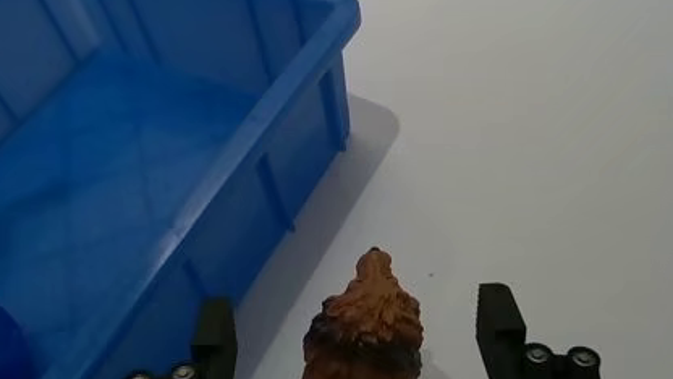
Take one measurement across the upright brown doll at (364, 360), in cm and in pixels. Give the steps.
True size ≈ 3.2 cm
Endpoints: (302, 344), (419, 376)
Size in pixels = √((419 - 302)² + (376 - 344)²) = 121 px
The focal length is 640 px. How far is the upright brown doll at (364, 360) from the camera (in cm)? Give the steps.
Distance from the camera = focal length × true size / size in pixels = 640 × 3.2 / 121 = 16.9 cm
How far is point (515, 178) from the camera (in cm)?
26.8
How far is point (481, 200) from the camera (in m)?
0.264
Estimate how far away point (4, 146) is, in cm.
31.0
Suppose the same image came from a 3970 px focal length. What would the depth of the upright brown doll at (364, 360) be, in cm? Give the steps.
Distance from the camera = focal length × true size / size in pixels = 3970 × 3.2 / 121 = 105.0 cm
